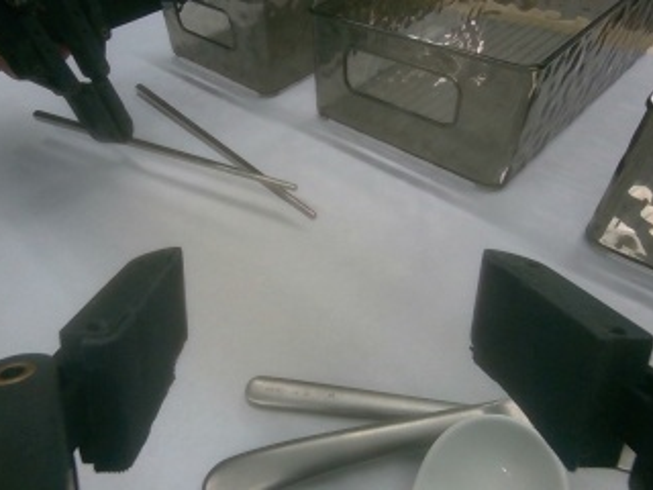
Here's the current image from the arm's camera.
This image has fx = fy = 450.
checking depth order, the white spoon at (488, 458) or the spot at (117, 313) nearer the camera?
Should be the spot at (117, 313).

What is the true 3D distance from the spot at (460, 403) to the white spoon at (488, 458)?
Approximately 2.7 cm.

i need the depth for the spot at (219, 466)
Maybe 16.0 cm.

Find the depth of the spot at (192, 372).
About 19.6 cm.

Estimate depth: the spot at (219, 292).
Estimated at 22.8 cm.

Between the spot at (460, 403) and the spot at (286, 227), what's closest to the camera?
The spot at (460, 403).

At what distance from the camera does the spot at (60, 231) appear?
Maybe 26.4 cm.

